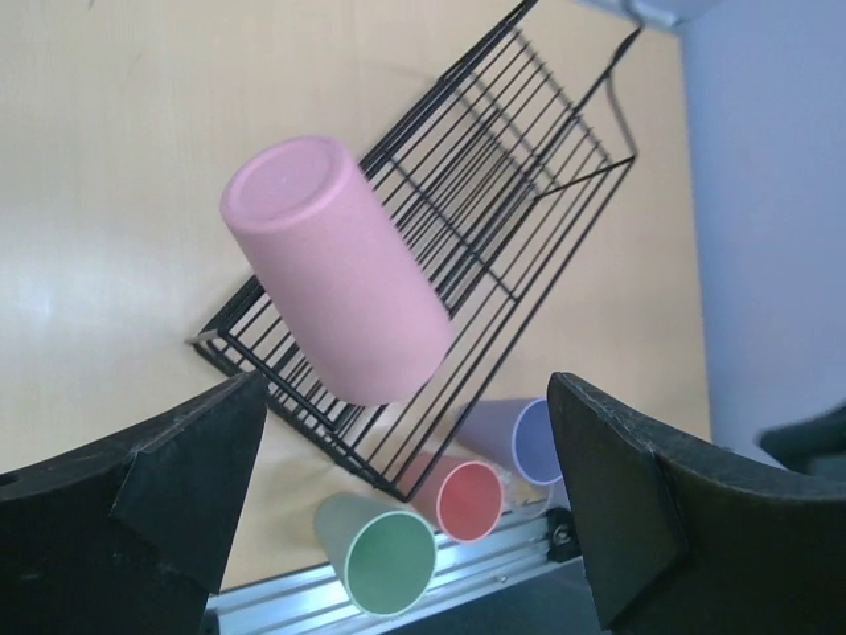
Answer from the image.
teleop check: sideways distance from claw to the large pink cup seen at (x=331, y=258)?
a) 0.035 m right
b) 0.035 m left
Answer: b
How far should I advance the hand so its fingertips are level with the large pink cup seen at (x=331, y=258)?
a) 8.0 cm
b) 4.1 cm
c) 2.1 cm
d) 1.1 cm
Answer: a
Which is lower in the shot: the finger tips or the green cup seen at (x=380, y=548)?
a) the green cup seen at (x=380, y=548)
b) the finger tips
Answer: a
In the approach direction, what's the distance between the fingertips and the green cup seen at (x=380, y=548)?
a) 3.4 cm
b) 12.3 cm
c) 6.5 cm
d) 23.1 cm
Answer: c
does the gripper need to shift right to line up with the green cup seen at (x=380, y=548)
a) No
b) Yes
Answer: a
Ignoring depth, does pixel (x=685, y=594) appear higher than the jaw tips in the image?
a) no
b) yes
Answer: a
